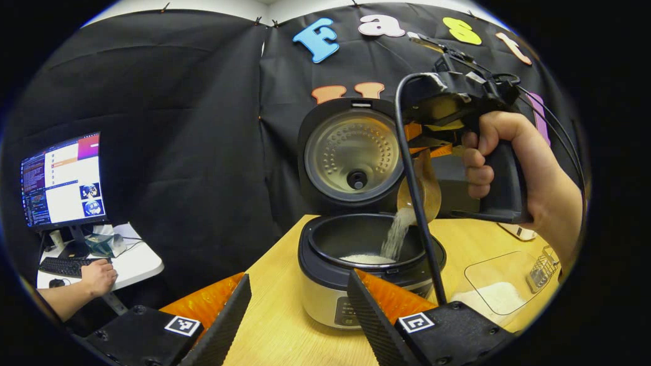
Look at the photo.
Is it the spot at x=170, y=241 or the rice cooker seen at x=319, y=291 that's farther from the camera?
The spot at x=170, y=241
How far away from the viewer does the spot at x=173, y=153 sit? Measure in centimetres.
~61.4 centimetres
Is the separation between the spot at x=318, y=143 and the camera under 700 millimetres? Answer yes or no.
Yes
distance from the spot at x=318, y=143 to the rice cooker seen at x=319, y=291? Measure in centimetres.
~26.5 centimetres
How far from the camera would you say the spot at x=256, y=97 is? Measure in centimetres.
~87.1 centimetres
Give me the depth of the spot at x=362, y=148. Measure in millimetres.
~355 millimetres
